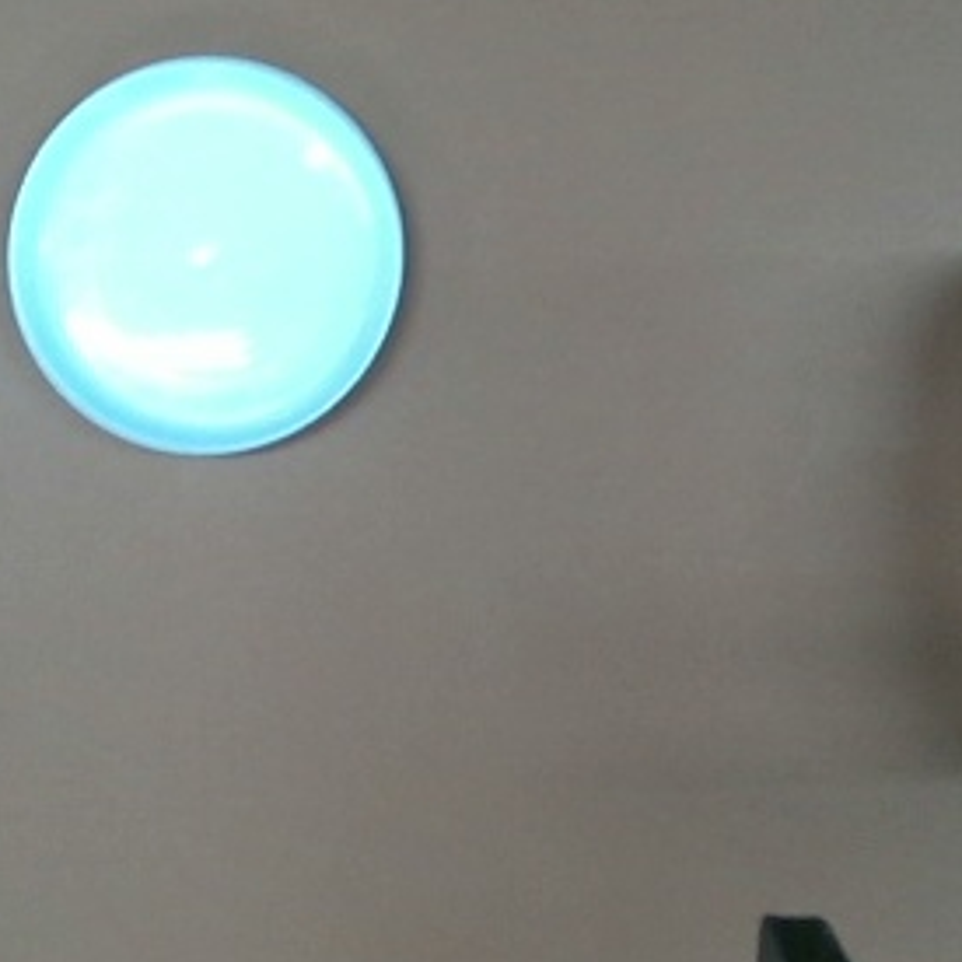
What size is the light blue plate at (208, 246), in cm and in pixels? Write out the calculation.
Real span ≈ 18.7 cm
Edge pixels: (204, 57), (204, 453)
Span in pixels = 453 − 57 = 396 px
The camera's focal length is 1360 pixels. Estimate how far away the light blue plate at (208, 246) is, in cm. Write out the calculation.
Depth = focal length × real span ÷ span in pixels = 1360 × 18.7 ÷ 396 = 64.2 cm
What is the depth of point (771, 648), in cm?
66.3
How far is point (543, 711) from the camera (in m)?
0.662
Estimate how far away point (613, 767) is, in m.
0.663
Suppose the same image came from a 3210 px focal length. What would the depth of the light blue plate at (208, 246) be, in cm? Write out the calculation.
Depth = focal length × real span ÷ span in pixels = 3210 × 18.7 ÷ 396 = 151.6 cm
